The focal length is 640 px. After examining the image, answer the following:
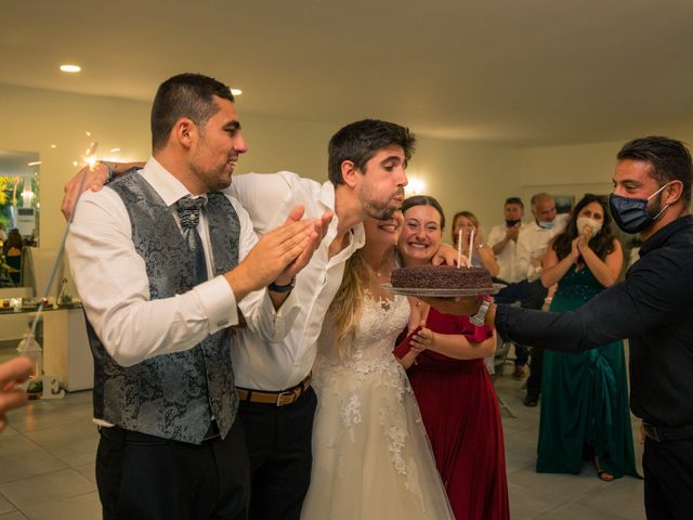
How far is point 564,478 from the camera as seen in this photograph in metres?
4.25

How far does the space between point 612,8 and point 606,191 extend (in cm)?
926

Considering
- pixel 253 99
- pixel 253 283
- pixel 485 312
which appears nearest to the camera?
pixel 253 283

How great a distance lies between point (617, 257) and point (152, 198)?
11.5 ft

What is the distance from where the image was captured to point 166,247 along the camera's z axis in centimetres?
156

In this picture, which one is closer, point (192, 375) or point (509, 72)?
point (192, 375)

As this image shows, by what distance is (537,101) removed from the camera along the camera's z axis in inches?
340

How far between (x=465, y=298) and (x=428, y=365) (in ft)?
2.21

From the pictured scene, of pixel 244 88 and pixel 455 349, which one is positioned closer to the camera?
pixel 455 349

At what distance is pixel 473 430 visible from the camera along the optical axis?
8.71 feet

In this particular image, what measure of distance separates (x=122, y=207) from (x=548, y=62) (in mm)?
5902

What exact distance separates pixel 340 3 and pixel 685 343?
11.9 ft

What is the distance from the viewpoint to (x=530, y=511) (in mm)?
3705

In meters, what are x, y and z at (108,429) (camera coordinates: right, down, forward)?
(-0.59, 0.42, 1.58)

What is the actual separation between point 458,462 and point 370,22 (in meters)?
3.73

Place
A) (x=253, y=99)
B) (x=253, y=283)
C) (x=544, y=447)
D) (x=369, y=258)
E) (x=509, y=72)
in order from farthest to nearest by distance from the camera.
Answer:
(x=253, y=99) → (x=509, y=72) → (x=544, y=447) → (x=369, y=258) → (x=253, y=283)

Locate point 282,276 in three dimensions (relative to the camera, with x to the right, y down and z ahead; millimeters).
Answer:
(-162, 42, 1604)

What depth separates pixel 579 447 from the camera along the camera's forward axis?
4293 mm

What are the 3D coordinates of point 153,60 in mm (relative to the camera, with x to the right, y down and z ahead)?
(-1941, -2006, 6395)

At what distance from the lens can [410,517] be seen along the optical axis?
238 cm

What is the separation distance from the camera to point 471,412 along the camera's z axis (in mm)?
2682

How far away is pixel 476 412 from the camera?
2.68 metres
